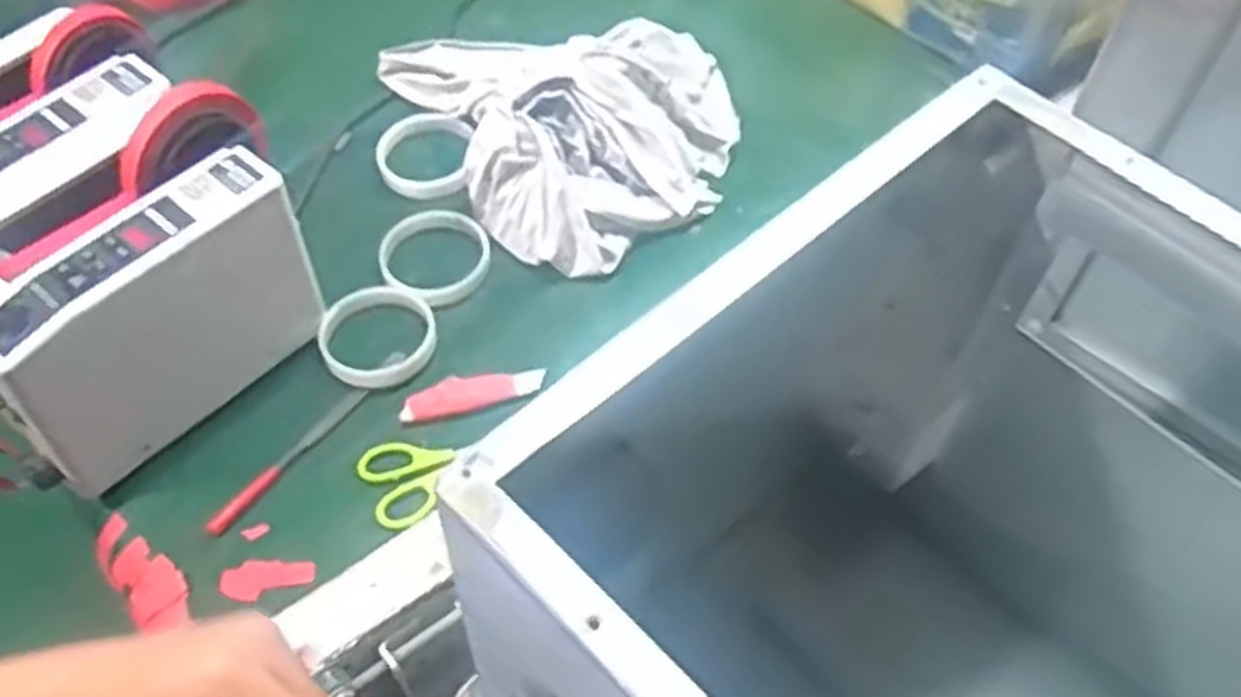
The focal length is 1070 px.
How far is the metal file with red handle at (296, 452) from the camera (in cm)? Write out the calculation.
Opposite edges: (207, 534), (366, 390)
Actual size ≈ 14.6 cm
Apparent size = √((366 - 207)² + (534 - 390)²) = 215 px
Distance = focal length × actual size / apparent size = 1070 × 14.6 / 215 = 72.7 cm
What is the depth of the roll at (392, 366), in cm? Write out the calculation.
Opposite edges: (316, 339), (438, 339)
Actual size ≈ 8.7 cm
Apparent size = 438 - 316 = 122 px
Distance = focal length × actual size / apparent size = 1070 × 8.7 / 122 = 76.3 cm
